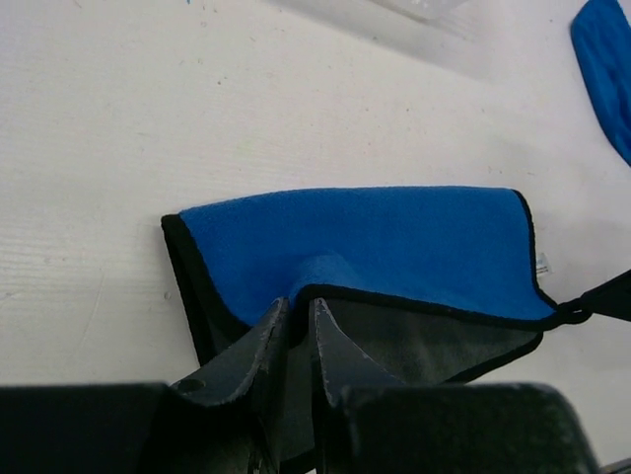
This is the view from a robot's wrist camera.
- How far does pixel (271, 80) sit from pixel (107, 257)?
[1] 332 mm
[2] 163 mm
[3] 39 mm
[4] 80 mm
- 2
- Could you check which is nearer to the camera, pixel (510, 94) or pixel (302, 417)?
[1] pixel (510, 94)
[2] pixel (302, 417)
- 2
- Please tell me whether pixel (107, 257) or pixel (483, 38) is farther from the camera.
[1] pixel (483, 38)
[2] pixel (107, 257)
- 1
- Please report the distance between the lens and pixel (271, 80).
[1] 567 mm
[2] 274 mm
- 2
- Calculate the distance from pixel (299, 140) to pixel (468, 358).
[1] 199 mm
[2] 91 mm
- 1
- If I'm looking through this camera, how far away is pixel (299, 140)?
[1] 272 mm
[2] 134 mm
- 1
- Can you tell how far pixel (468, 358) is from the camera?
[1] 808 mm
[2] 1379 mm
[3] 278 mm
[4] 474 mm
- 3
